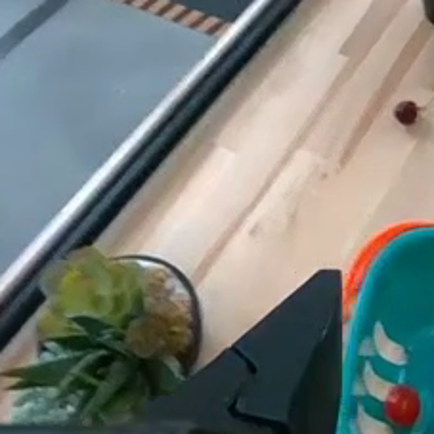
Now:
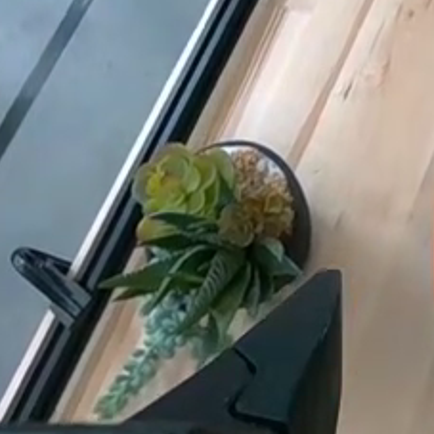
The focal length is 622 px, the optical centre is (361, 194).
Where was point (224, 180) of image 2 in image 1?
[138, 293]
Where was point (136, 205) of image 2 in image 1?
[36, 296]
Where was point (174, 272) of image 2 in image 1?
[76, 372]
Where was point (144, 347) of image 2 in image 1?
out of view
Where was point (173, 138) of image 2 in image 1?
[84, 239]
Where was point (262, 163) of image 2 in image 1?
[171, 282]
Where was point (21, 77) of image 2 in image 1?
out of view
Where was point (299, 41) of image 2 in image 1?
[221, 175]
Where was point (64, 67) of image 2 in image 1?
out of view
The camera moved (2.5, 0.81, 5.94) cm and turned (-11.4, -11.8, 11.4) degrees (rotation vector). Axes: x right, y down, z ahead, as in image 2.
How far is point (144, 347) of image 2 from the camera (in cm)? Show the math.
Same point in image 1: out of view, so can't triangulate
Estimated depth ≈ 40.4 cm
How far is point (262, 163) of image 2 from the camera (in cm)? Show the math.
Same point in image 1: (171, 282)
Lens distortion: small
With the camera's turn undone = (171, 282) rotated by (11.4, 11.8, -11.4) degrees = (313, 179)
Parallax in x = 313 - 262 = 51 px
Pixels from centre = 313 - 361 = -48 px
Depth = (focal length * move right - pixels from centre * move ahead) / parallax = (622 * 2.5 - (-48) * 5.94) / 51 = (1555 - (-285.12)) / 51 = 1840.12 / 51 = 36.1 cm
